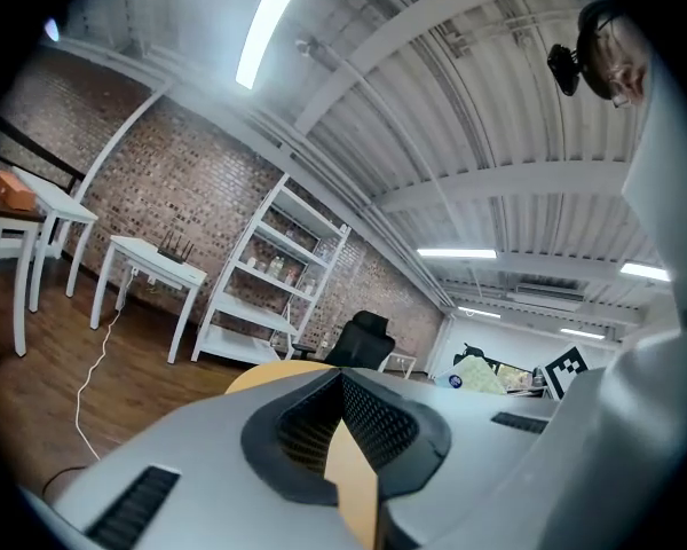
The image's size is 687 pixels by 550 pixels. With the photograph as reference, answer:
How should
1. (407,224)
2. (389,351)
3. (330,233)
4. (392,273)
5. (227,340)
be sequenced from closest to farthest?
(389,351) < (227,340) < (330,233) < (407,224) < (392,273)

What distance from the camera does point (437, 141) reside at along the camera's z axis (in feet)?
4.667

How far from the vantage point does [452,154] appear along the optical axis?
4.817 feet

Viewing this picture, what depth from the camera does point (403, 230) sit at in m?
3.371

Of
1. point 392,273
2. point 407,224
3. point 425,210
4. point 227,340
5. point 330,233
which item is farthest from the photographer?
point 392,273

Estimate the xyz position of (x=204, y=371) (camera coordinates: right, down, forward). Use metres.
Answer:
(-1.198, 0.831, 1.141)

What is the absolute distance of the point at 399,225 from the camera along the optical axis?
3267 millimetres

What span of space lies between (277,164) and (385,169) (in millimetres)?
1472

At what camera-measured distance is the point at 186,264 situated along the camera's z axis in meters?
1.398

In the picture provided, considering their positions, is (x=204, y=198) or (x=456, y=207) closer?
(x=204, y=198)

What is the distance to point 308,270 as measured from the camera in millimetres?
2489

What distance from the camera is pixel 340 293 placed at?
2924 mm

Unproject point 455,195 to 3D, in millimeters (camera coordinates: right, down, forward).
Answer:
(1254, -901, 1668)

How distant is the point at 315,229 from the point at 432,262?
116.59 inches

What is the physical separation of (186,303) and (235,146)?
6.566 ft

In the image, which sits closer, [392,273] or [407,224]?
[407,224]

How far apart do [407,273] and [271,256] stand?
302.4cm

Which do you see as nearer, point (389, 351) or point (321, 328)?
point (389, 351)

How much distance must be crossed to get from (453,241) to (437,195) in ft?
4.630

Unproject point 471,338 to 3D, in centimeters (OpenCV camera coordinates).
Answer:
(406.9, 201.9, 462.8)

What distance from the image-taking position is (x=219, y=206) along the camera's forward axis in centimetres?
174.8

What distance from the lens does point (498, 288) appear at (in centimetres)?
340.3

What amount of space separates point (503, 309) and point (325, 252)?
17.257 feet
